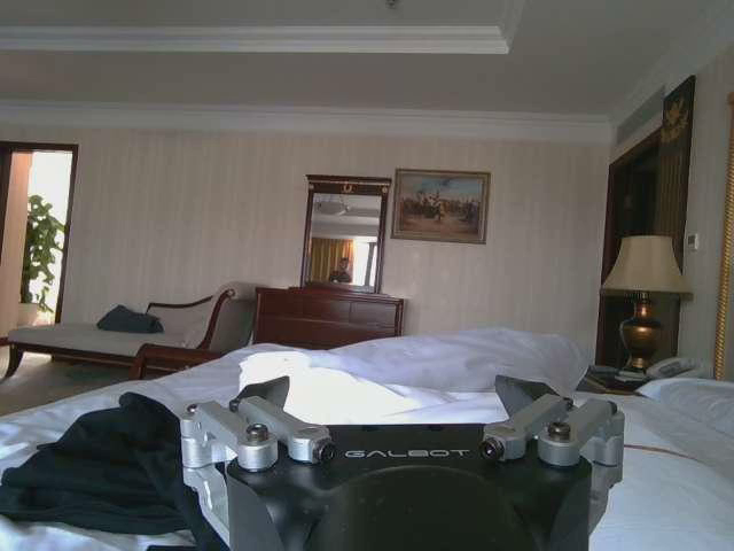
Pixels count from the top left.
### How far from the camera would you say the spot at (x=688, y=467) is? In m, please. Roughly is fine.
about 0.35 m

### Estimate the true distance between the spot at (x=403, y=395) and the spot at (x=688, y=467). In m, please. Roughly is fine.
about 0.25 m

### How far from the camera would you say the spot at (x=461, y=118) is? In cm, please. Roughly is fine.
about 366 cm

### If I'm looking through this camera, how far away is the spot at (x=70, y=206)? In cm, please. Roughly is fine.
about 409 cm

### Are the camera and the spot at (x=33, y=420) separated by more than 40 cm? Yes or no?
yes

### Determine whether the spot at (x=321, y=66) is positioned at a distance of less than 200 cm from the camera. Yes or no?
no

